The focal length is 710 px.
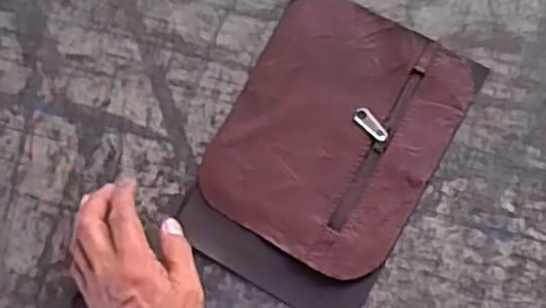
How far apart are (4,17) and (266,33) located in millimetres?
225

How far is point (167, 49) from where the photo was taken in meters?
0.58

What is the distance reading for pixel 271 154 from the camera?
551 mm

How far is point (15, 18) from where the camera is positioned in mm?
613

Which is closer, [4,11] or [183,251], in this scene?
[183,251]

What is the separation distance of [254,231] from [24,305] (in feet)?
0.64

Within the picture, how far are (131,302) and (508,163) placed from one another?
11.26 inches

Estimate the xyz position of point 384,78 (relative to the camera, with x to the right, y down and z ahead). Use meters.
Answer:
(0.085, -0.057, 0.539)

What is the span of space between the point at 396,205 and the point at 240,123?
137mm

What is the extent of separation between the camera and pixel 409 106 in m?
0.53

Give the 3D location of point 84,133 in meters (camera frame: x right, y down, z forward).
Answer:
(-0.151, -0.017, 0.586)

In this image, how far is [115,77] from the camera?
23.08 inches

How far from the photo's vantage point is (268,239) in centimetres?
54.2

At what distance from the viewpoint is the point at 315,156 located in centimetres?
54.3

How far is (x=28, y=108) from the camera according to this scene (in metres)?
0.60

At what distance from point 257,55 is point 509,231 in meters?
0.23

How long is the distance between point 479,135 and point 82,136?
0.31 m

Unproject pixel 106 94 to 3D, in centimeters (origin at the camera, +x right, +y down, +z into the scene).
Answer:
(-13.3, -4.8, 58.6)

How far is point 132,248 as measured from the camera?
1.615 ft

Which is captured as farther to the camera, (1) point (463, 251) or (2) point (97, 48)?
(2) point (97, 48)

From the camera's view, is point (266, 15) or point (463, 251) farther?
point (266, 15)
